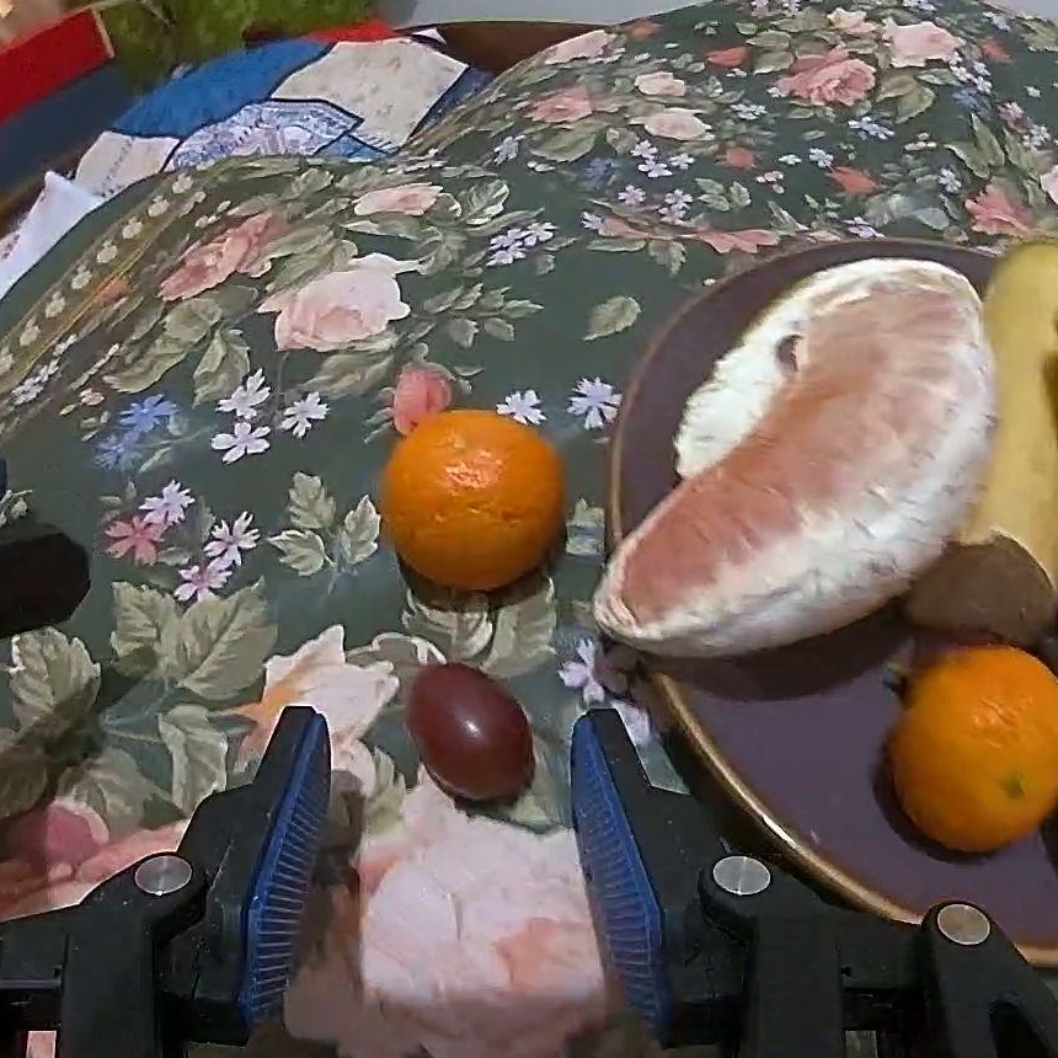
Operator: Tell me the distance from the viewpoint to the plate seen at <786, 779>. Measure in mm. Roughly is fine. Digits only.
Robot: 114
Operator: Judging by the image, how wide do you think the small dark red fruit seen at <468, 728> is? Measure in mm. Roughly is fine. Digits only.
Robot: 20
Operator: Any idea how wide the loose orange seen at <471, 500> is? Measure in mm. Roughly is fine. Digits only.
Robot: 36
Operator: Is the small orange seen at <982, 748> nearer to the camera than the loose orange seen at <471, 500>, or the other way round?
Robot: small orange
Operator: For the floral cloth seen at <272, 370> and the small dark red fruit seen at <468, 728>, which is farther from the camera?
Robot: floral cloth
